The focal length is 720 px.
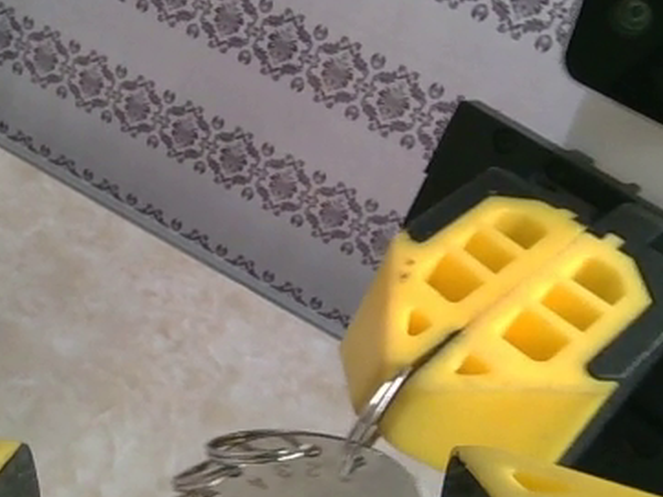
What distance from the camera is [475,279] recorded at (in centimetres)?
15.2

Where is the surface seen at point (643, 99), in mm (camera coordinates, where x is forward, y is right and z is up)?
(168, 69, 33)

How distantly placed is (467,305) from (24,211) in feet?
1.93

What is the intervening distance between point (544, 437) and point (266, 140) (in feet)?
2.04

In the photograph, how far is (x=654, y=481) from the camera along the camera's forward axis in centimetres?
18.5

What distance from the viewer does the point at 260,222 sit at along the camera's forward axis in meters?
0.78

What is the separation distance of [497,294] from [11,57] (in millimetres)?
757

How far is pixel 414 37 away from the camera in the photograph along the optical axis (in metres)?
0.66

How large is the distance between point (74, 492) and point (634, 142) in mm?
401

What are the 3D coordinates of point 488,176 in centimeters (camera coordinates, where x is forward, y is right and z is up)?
(17.6, 3.6, 1.7)

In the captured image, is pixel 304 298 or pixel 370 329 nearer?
pixel 370 329

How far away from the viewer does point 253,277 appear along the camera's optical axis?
80.5 cm

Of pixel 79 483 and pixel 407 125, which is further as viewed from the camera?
pixel 407 125

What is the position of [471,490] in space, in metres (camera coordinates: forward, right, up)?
(0.087, 0.016, -0.028)

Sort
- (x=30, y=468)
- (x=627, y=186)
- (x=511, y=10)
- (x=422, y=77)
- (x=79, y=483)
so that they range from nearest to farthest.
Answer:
(x=30, y=468) → (x=627, y=186) → (x=79, y=483) → (x=511, y=10) → (x=422, y=77)

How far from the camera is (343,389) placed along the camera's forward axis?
65.4 centimetres

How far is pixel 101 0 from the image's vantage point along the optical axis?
70.6cm

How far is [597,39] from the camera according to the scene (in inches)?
6.60

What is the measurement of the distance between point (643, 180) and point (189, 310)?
0.50 m

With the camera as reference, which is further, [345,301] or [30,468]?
[345,301]

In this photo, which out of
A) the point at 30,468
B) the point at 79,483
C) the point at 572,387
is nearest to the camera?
the point at 30,468

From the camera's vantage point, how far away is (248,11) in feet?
2.23

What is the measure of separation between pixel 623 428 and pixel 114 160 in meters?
0.69
